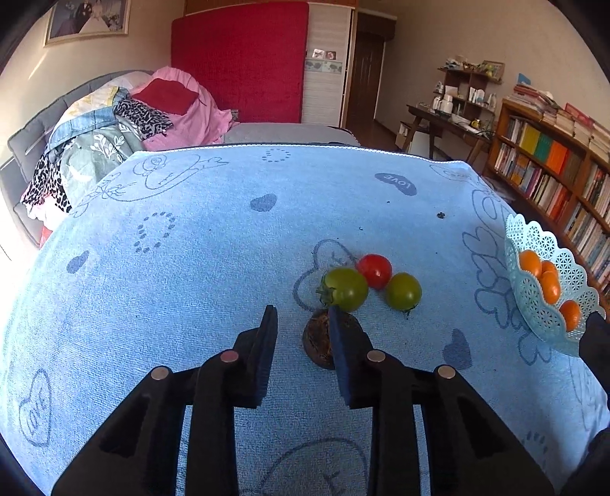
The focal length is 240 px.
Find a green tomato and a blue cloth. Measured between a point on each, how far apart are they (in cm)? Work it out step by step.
Green tomato: pixel (344, 288), depth: about 15.6 cm
Blue cloth: pixel (172, 259), depth: about 19.1 cm
Difference across the image: about 14.7 cm
Depth difference = 19.1 - 15.6 = 3.5 cm
Total distance = sqrt(difference across the image^2 + depth difference^2) = sqrt(14.7^2 + 3.5^2) = 15.1 cm
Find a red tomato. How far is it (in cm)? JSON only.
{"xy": [376, 267], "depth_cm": 17.9}
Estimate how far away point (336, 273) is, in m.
0.16
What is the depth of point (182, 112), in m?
1.20
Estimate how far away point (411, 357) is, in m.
0.14
